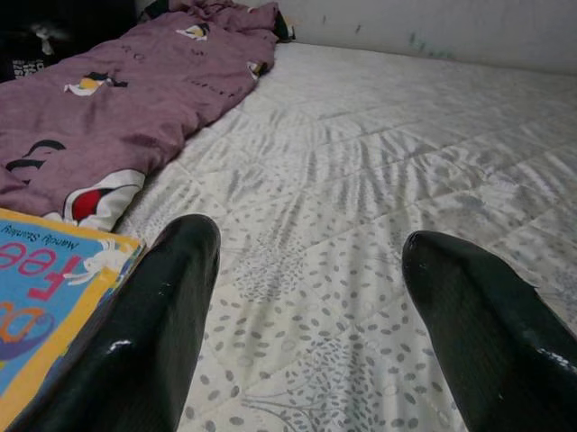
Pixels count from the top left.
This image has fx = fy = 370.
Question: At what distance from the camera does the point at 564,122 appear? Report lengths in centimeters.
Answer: I'd say 77.5cm.

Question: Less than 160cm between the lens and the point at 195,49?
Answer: yep

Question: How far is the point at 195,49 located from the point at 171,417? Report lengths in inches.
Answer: roughly 38.9in

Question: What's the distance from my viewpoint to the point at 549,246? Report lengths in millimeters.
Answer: 403mm.

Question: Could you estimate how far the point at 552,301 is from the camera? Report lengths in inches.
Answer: I'd say 13.1in.

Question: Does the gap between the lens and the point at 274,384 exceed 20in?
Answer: nope

